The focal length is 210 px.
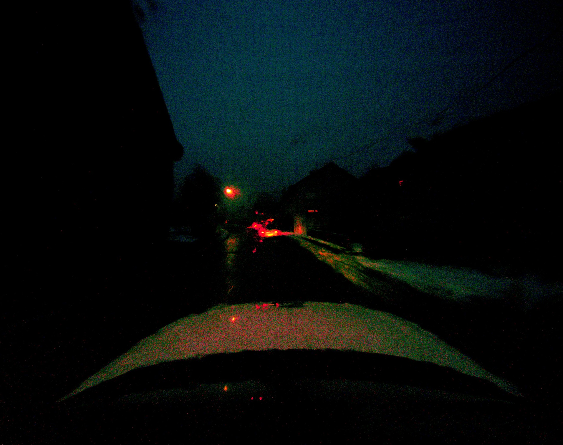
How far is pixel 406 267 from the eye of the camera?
22.4 ft

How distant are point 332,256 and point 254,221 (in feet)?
80.6

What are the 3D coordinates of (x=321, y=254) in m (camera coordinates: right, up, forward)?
(1.63, -1.47, 9.43)

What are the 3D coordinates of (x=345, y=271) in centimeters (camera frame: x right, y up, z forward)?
(180, -148, 631)

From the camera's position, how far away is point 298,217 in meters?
26.2

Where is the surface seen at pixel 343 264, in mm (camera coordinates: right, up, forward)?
(1934, -1422, 7019)

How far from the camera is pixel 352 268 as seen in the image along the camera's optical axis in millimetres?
6473

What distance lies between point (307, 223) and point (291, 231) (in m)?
5.78

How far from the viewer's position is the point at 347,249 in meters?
10.6

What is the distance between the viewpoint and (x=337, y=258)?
8.21m

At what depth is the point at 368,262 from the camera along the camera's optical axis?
7.34m

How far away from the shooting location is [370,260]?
7613mm

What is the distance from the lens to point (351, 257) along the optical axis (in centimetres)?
840

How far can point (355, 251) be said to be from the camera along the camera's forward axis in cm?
1040
